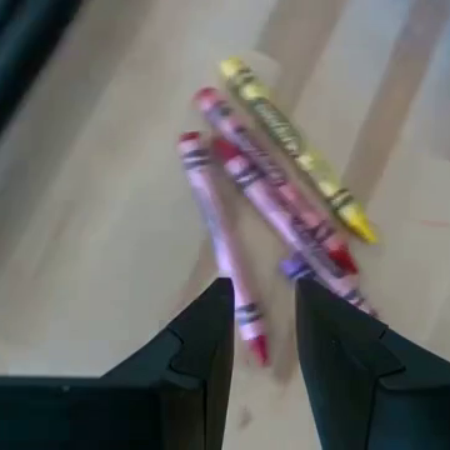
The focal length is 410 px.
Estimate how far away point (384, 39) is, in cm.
17.4
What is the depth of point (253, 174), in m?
0.154
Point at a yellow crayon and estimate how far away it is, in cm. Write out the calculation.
Position in the image: (246, 88)
Edges: (224, 60), (375, 241)
Span in the image = sqrt((375 - 224)^2 + (241 - 60)^2) = 236 px
Physical span: about 9.3 cm
Distance = focal length * physical span / span in the image = 410 * 9.3 / 236 = 16.2 cm
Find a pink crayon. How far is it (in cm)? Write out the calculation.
Position in the image: (216, 110)
Edges: (200, 91), (356, 272)
Span in the image = sqrt((356 - 200)^2 + (272 - 91)^2) = 239 px
Physical span: about 9.2 cm
Distance = focal length * physical span / span in the image = 410 * 9.2 / 239 = 15.8 cm
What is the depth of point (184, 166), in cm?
15.9
